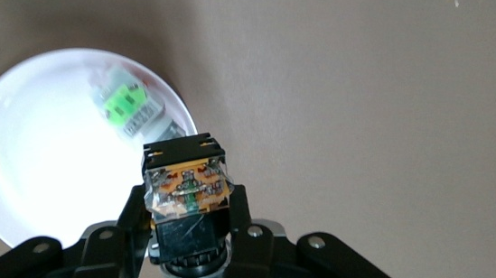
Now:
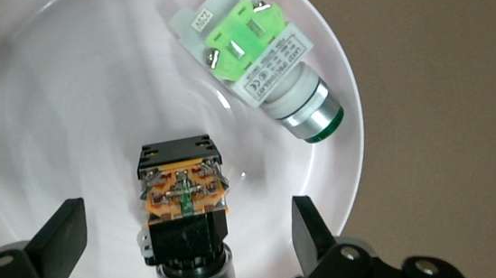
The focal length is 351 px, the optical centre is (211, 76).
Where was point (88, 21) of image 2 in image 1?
[49, 89]
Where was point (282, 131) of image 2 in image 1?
hidden
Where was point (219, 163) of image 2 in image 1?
moved
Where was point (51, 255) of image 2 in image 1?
on the gripper
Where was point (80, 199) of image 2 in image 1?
moved
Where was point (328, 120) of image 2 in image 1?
hidden
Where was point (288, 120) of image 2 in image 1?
hidden
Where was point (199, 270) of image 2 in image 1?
moved
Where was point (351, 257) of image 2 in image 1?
on the gripper
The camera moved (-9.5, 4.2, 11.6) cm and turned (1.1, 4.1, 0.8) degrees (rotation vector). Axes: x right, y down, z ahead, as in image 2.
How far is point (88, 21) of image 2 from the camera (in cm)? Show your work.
In image 1: (49, 89)
Lens distortion: small
With the camera's turn undone = (49, 89) rotated by (-1.1, -4.1, -0.8) degrees = (18, 99)
Parallax in y = 99 - 21 = 78 px
Pixels from centre = 99 - 76 = 23 px
Depth = (focal length * move down - pixels from centre * move ahead) / parallax = (351 * 4.2 - 23 * 11.6) / 78 = (1474.2 - 266.8) / 78 = 1207.4 / 78 = 15.5 cm
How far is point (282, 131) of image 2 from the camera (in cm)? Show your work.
In image 1: hidden, so can't triangulate
Depth ≈ 17.1 cm
